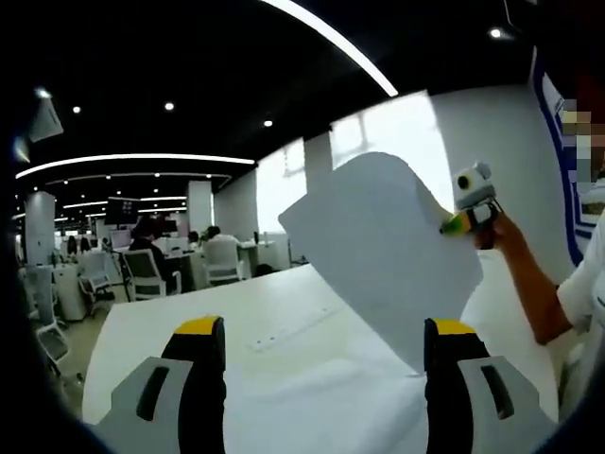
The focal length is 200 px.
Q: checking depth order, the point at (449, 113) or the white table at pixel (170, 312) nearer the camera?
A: the white table at pixel (170, 312)
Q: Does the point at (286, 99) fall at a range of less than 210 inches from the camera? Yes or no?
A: yes
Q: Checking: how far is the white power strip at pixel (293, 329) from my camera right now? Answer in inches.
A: 18.1 inches
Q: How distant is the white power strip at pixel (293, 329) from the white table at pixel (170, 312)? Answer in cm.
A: 46.8 centimeters
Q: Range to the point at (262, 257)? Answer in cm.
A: 331.5 centimeters
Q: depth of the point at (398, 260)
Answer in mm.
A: 233 millimeters
